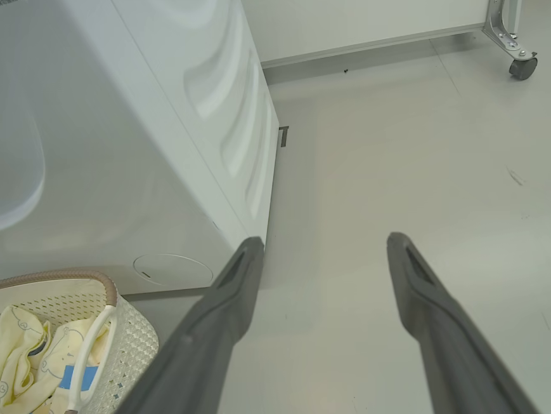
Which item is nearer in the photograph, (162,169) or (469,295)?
(162,169)

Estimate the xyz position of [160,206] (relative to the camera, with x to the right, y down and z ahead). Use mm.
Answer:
(-120, -1, 357)

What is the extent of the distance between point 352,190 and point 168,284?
352 millimetres

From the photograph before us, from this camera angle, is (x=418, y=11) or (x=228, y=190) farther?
(x=418, y=11)

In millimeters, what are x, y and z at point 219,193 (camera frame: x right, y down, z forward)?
(-64, -16, 388)

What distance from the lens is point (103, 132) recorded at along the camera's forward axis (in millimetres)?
283

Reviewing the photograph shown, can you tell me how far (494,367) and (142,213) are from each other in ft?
1.19

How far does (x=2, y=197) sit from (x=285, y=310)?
0.37m

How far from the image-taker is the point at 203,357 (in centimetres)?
7.0

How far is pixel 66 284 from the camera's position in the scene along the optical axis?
0.47 metres

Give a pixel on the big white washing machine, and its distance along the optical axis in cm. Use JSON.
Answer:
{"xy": [131, 135], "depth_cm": 28.3}

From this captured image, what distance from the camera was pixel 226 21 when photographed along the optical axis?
467mm

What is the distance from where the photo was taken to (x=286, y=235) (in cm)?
57.1

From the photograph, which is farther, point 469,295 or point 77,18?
point 469,295

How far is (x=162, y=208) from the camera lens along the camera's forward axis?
0.36m

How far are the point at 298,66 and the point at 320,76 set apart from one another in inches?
4.39

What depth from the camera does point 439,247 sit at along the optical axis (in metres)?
0.47

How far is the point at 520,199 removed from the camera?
47.4 centimetres
